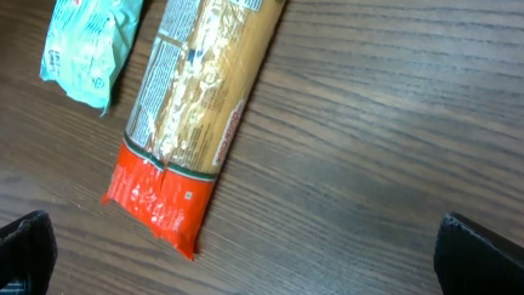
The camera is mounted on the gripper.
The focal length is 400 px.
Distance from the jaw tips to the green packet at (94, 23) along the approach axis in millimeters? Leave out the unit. 238
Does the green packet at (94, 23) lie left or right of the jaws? left
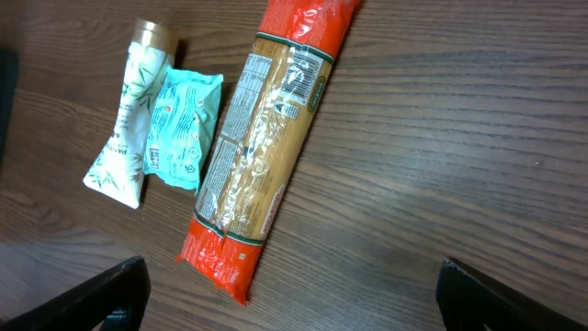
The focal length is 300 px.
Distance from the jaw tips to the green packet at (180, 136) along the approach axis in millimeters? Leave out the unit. 229
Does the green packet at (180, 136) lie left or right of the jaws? left
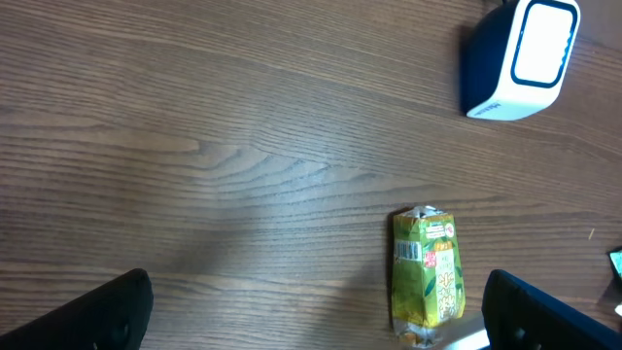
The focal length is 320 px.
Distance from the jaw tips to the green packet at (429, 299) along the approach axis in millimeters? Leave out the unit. 152
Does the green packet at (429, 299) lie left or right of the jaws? right
